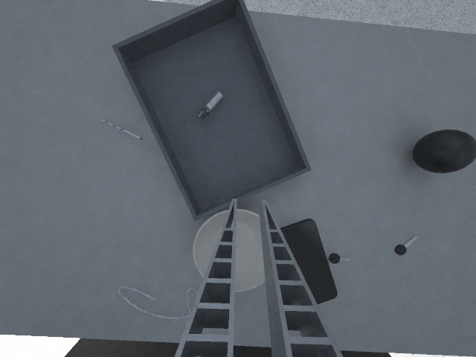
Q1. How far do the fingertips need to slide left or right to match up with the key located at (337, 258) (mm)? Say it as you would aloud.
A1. Right one hundred sixty-eight millimetres.

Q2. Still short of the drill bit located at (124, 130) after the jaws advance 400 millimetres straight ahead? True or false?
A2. False.

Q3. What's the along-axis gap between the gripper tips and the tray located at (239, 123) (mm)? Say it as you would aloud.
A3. One hundred ninety-five millimetres.

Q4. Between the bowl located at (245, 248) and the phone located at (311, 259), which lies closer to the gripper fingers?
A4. The bowl.

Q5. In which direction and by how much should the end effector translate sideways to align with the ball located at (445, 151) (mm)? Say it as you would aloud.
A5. Right two hundred eighty-four millimetres.

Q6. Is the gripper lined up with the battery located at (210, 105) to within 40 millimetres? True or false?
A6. False.

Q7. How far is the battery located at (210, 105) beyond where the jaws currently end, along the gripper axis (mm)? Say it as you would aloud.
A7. One hundred ninety-four millimetres.

